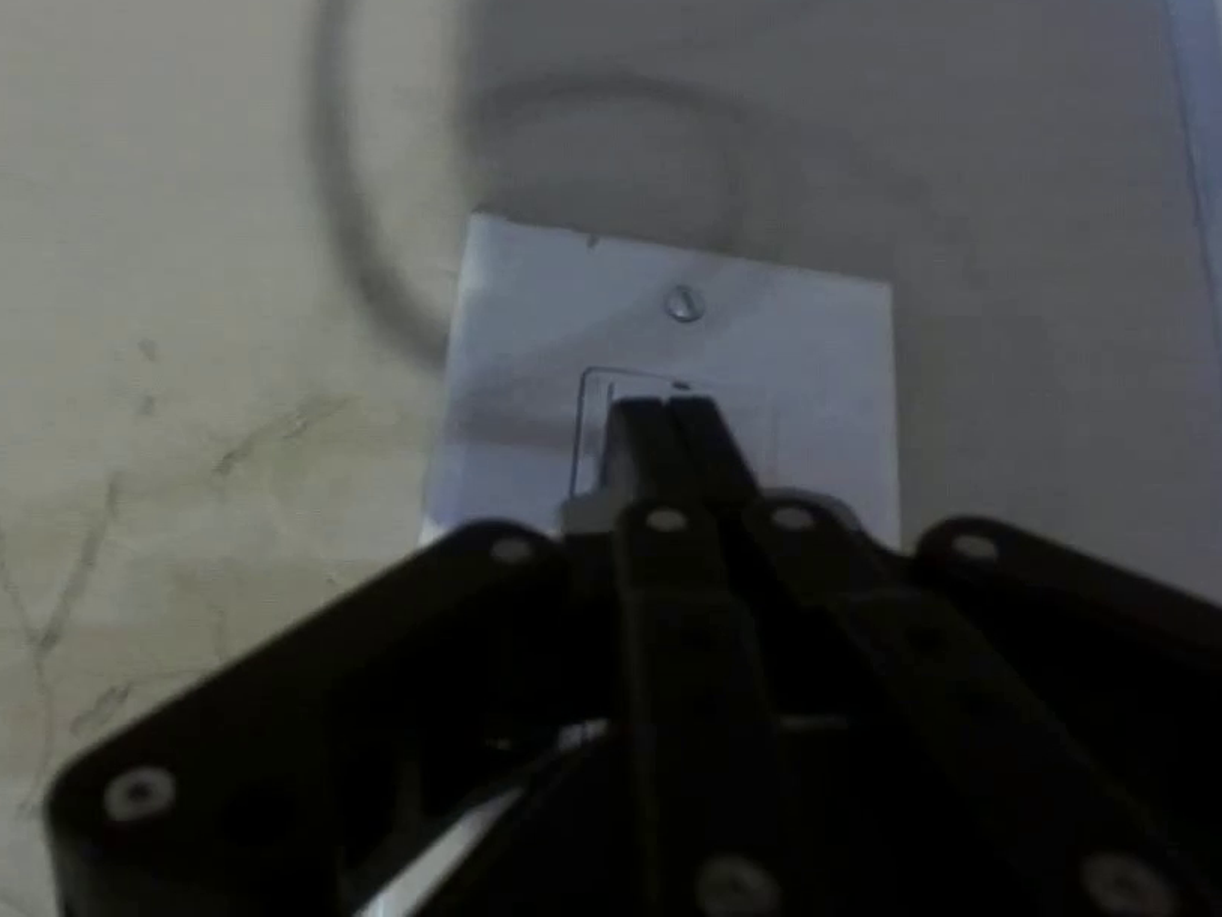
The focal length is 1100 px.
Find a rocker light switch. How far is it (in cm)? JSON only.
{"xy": [668, 352], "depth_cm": 19.5}
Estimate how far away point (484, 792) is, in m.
0.117
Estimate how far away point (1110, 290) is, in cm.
21.4
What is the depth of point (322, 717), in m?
0.094
